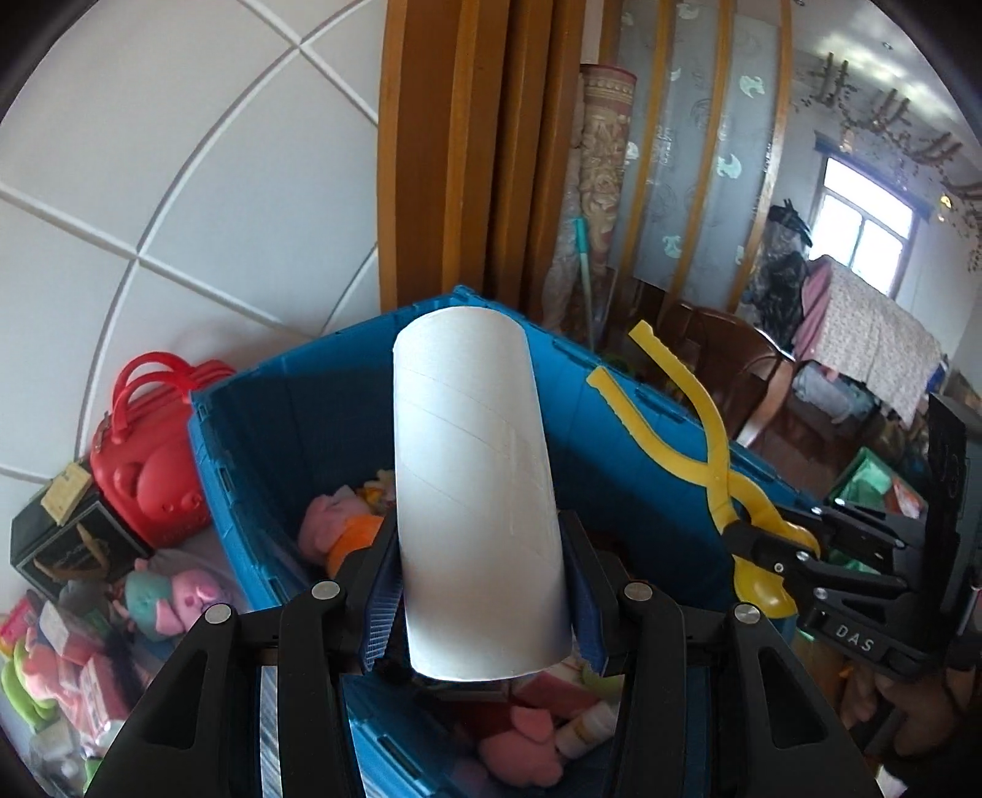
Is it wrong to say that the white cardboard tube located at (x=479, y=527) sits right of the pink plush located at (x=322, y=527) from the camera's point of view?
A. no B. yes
A. no
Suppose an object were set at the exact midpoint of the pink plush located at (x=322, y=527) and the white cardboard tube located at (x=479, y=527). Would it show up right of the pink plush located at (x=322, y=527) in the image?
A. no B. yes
B. yes
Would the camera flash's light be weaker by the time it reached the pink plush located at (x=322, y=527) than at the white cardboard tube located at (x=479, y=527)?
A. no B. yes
B. yes
